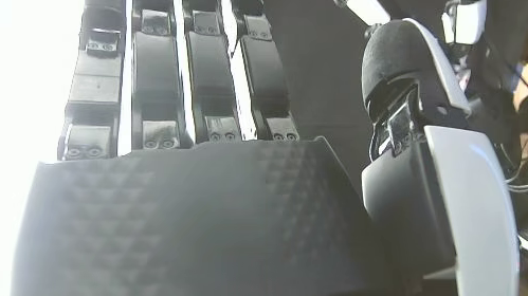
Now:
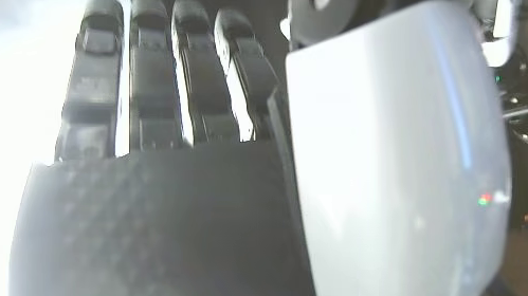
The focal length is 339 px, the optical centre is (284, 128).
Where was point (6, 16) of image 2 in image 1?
out of view
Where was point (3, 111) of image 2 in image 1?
out of view
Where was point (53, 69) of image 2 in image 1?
out of view
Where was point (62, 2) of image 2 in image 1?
out of view
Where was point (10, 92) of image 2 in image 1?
out of view
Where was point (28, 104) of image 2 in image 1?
out of view
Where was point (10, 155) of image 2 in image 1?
out of view
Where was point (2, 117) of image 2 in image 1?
out of view
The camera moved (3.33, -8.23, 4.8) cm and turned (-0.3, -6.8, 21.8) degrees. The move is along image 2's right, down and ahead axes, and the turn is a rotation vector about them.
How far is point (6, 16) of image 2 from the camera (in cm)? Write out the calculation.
In image 1: out of view, so can't triangulate
Depth ≈ 44.8 cm
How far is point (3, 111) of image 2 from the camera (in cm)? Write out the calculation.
In image 1: out of view, so can't triangulate
Depth ≈ 42.7 cm
